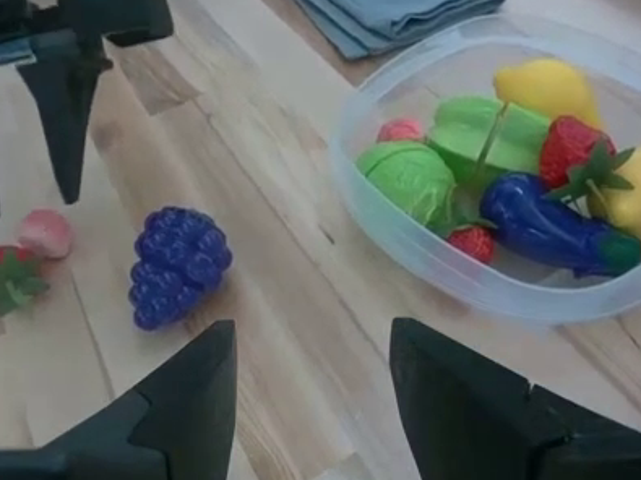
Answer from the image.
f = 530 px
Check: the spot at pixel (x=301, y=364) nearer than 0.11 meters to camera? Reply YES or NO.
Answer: NO
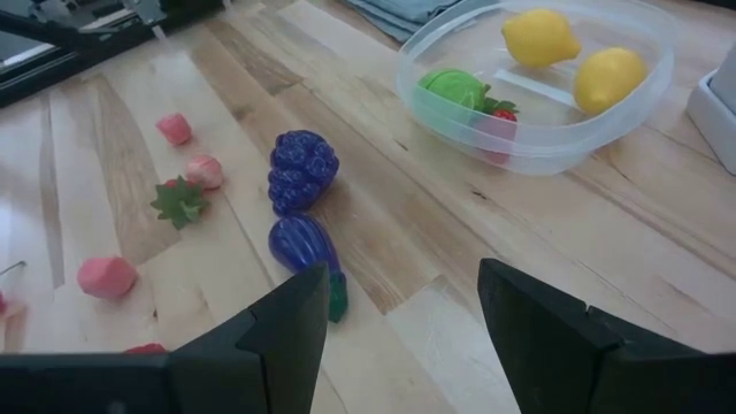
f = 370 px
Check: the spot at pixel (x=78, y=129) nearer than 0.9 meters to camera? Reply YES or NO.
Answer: YES
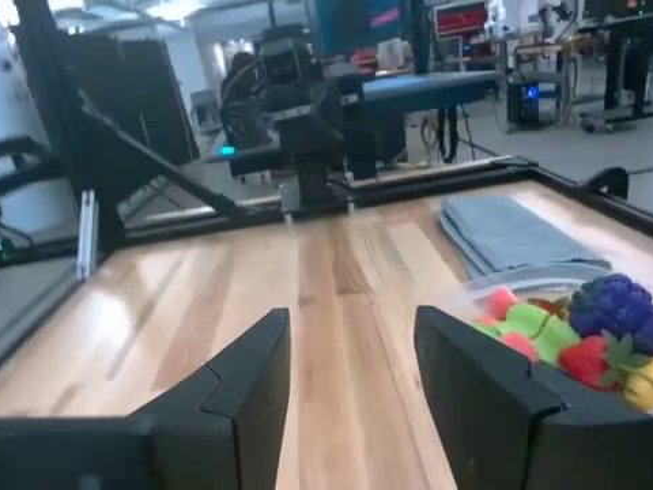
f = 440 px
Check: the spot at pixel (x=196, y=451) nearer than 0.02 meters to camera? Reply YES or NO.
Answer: NO
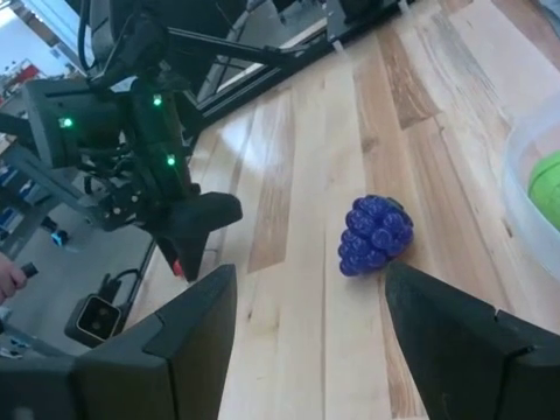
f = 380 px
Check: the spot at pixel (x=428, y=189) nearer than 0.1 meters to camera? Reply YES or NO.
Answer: NO
